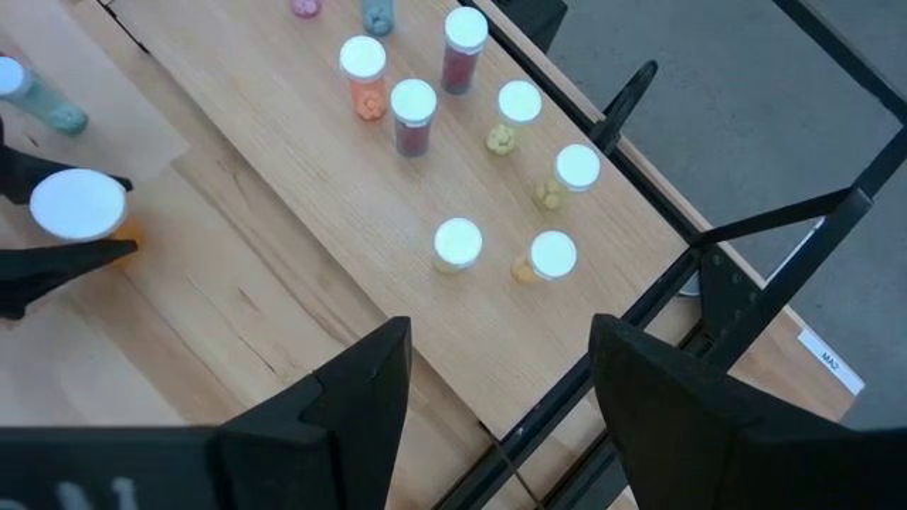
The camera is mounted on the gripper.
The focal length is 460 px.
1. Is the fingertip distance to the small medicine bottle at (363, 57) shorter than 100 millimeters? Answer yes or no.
no
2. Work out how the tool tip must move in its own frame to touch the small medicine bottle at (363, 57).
68 millimeters left; 72 millimeters up; 195 millimeters forward
